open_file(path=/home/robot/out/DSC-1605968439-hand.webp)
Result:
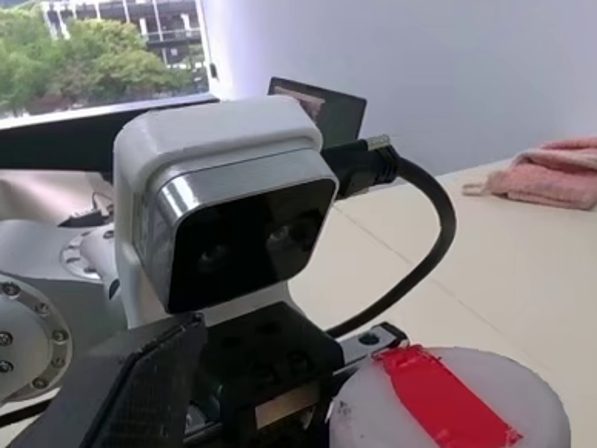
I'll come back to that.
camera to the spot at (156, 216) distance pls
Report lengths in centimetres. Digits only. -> 13.5
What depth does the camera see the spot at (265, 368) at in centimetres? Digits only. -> 15.5
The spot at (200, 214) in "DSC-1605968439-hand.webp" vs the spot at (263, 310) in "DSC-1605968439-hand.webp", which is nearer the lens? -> spot at (200, 214) in "DSC-1605968439-hand.webp"
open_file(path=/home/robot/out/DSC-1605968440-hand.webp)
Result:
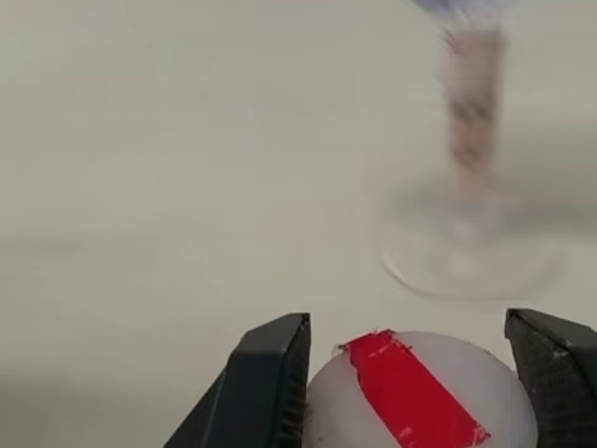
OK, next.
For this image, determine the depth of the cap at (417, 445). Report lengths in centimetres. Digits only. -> 7.6
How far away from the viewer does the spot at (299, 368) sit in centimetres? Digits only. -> 8.4
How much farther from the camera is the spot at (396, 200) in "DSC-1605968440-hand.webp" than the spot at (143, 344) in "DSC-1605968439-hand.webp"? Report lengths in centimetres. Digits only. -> 15.3
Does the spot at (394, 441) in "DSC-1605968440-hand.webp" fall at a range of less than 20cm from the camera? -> Yes.
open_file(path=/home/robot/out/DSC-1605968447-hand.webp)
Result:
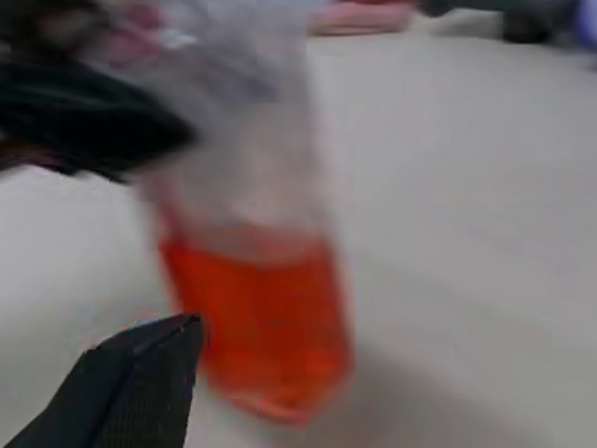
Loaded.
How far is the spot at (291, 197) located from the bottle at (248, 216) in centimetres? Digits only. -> 1.5
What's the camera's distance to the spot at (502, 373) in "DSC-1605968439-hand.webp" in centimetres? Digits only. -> 9.9
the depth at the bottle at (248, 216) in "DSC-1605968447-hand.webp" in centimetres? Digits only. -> 19.7
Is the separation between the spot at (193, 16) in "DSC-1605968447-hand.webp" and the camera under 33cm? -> Yes.
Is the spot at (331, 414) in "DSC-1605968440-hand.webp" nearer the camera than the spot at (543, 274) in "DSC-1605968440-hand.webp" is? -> Yes.
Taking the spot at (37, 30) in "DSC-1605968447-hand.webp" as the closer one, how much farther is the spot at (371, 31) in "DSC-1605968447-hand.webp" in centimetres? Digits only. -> 60.3
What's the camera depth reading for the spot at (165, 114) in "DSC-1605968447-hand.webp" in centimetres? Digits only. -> 18.4
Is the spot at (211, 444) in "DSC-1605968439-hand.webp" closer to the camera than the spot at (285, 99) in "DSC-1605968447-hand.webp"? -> Yes.
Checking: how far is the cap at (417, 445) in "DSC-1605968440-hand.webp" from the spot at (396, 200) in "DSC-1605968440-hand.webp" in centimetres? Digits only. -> 16.6
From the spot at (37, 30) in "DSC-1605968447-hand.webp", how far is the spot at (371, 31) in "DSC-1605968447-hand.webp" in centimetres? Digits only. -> 65.8
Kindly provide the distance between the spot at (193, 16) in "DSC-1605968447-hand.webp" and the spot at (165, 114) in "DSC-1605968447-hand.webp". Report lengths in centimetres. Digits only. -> 2.9
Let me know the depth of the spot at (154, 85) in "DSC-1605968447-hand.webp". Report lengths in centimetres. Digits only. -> 18.3
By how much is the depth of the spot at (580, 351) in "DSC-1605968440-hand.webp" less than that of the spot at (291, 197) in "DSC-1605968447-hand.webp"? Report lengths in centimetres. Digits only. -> 12.5
